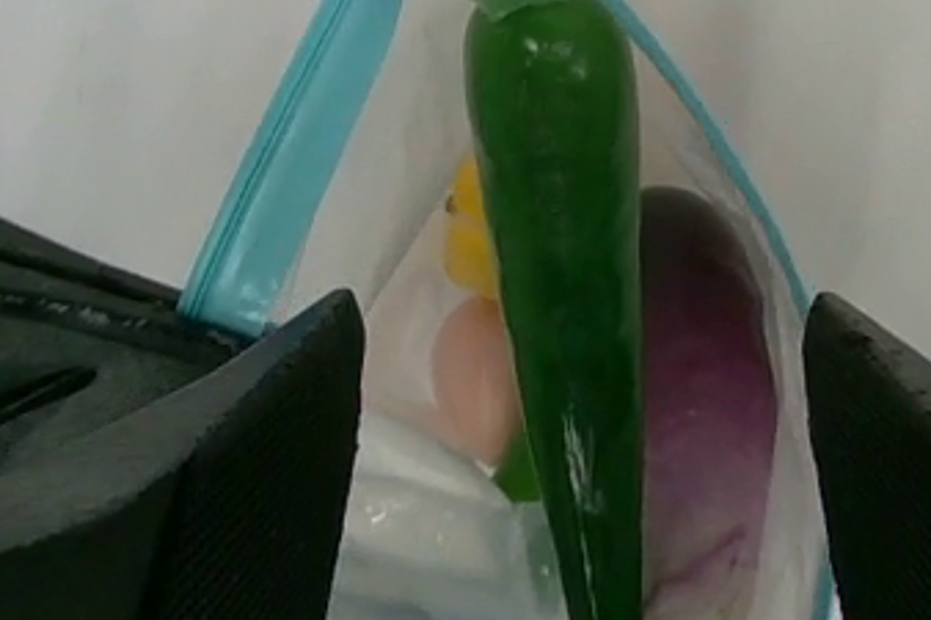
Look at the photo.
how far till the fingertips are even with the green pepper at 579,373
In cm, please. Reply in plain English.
The axial distance from the jaws to the green pepper at 579,373 is 4.4 centimeters.
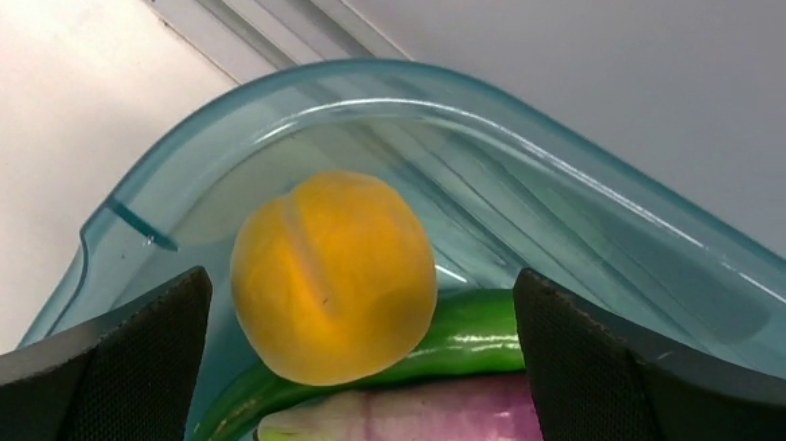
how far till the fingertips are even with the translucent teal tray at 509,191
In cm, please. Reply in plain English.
The axial distance from the jaws to the translucent teal tray at 509,191 is 7.3 centimeters.
